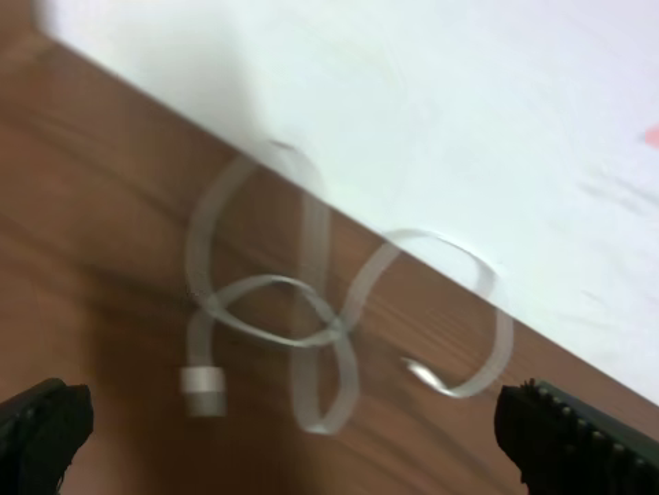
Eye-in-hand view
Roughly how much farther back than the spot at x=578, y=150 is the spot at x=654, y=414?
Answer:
The extra depth of the spot at x=654, y=414 over the spot at x=578, y=150 is 13.4cm.
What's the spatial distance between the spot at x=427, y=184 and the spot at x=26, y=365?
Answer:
The spot at x=427, y=184 and the spot at x=26, y=365 are 25.6cm apart.
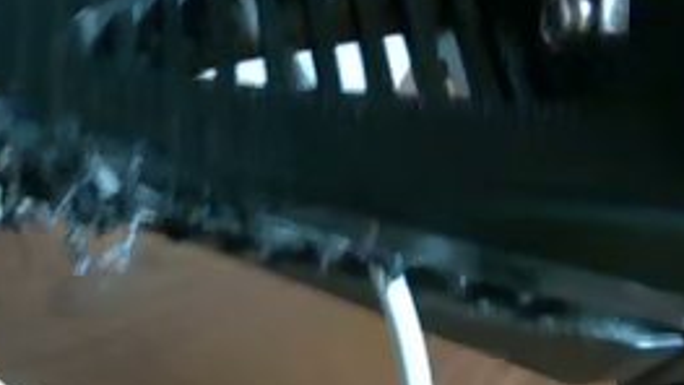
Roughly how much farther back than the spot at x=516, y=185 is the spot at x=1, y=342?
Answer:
The extra depth of the spot at x=1, y=342 over the spot at x=516, y=185 is 48.6cm.
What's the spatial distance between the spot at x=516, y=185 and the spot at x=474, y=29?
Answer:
The spot at x=516, y=185 and the spot at x=474, y=29 are 2.3cm apart.
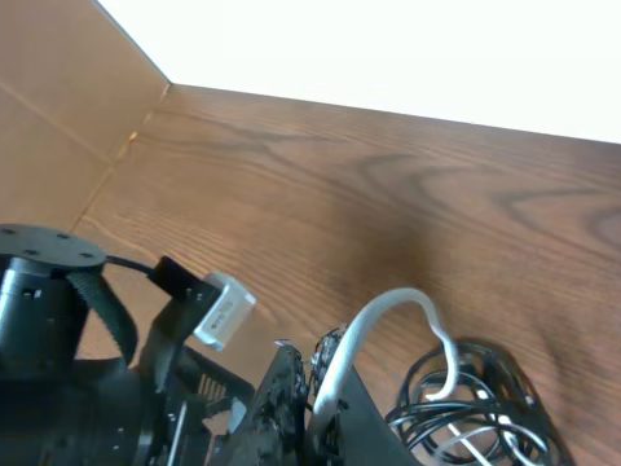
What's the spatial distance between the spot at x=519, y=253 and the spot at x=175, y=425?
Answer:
The spot at x=519, y=253 and the spot at x=175, y=425 are 40.2cm apart.
